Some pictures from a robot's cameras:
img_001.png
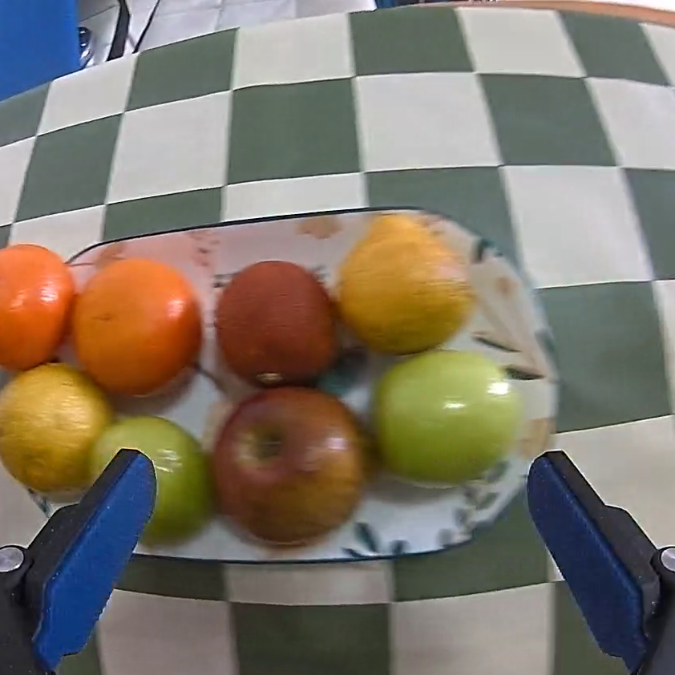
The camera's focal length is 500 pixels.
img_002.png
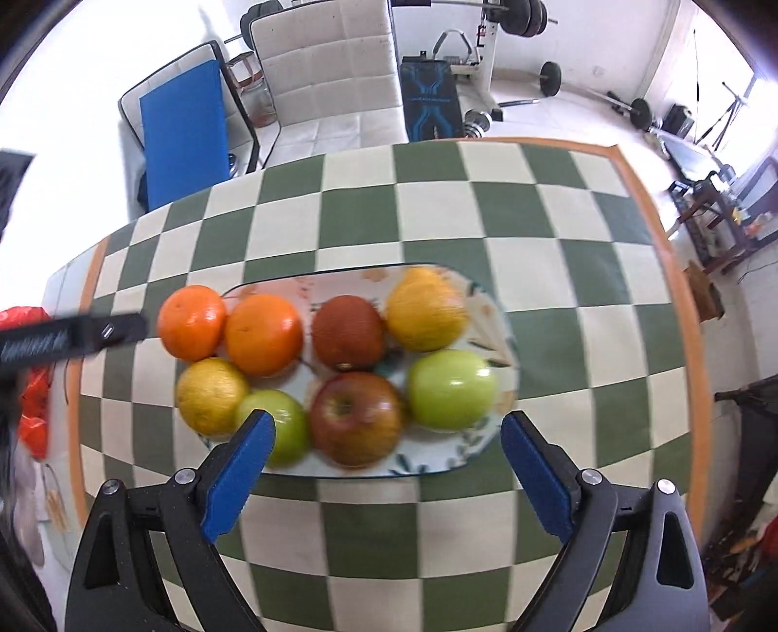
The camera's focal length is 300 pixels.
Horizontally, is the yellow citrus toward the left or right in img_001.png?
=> left
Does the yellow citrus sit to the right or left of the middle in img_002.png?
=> left
